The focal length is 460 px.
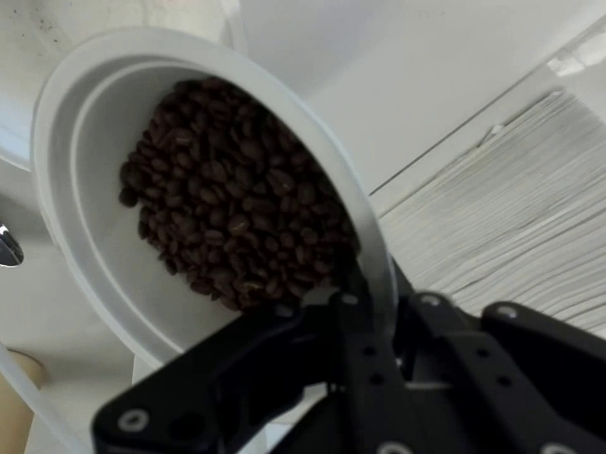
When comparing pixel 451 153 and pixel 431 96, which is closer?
pixel 431 96

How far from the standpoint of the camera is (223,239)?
0.184 meters

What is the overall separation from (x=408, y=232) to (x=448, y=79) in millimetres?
112

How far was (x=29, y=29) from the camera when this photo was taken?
0.238 meters

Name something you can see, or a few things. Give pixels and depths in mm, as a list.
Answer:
- white bowl [99, 207]: 191 mm

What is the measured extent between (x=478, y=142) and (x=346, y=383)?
29.2 cm

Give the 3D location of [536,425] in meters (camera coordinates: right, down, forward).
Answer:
(0.037, 0.032, 0.076)

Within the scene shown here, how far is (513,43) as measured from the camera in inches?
11.38

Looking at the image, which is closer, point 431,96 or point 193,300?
point 193,300

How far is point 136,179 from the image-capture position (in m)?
0.186

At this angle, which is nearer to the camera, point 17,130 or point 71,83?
point 71,83

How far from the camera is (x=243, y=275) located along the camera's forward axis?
0.621 feet

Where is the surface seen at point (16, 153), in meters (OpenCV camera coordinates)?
(-0.167, -0.043, 0.261)

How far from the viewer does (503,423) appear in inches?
3.06

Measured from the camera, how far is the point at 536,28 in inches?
11.19

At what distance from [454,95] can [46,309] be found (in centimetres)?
39.1

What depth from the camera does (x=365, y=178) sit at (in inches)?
13.90

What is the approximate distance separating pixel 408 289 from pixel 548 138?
0.222 m
